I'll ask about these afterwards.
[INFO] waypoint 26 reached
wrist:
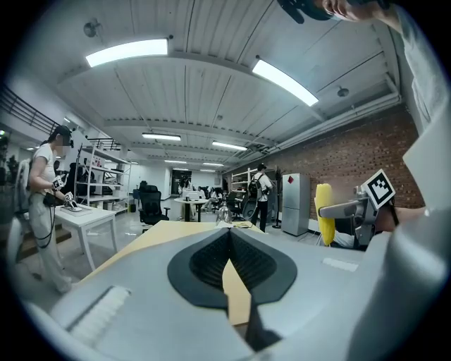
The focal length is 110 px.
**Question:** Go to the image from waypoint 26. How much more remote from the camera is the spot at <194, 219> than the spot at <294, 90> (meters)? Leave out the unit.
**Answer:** 2.04

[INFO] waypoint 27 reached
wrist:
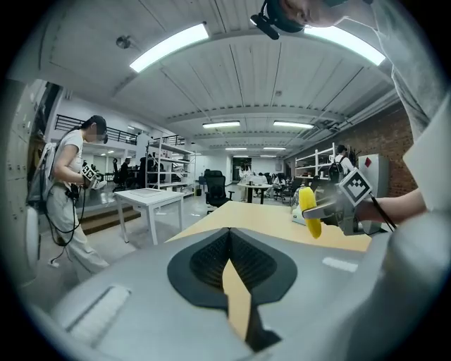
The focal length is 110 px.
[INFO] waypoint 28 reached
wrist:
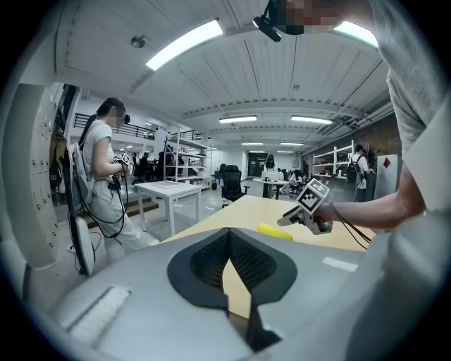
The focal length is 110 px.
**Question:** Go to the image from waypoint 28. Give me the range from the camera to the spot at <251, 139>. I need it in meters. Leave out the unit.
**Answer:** 4.94

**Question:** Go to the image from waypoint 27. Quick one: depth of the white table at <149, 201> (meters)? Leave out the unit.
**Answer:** 0.87

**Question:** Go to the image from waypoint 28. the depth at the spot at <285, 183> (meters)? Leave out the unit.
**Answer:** 2.41

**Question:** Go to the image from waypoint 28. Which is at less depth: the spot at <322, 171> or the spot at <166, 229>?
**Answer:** spot at <166, 229>

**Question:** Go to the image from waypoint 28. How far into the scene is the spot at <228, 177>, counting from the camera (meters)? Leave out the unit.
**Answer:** 2.52

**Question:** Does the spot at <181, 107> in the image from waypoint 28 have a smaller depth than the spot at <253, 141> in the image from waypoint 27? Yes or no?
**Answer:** yes

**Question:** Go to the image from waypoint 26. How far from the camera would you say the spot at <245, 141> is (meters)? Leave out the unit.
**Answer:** 3.18

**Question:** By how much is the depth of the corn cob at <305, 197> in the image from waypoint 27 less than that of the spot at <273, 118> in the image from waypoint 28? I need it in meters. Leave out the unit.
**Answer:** 2.86

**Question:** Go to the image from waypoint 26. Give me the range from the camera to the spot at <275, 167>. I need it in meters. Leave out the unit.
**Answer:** 3.53

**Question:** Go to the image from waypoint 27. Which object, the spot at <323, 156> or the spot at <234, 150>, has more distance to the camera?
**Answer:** spot at <234, 150>

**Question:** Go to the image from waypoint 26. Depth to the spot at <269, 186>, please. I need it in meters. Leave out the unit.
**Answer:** 2.10

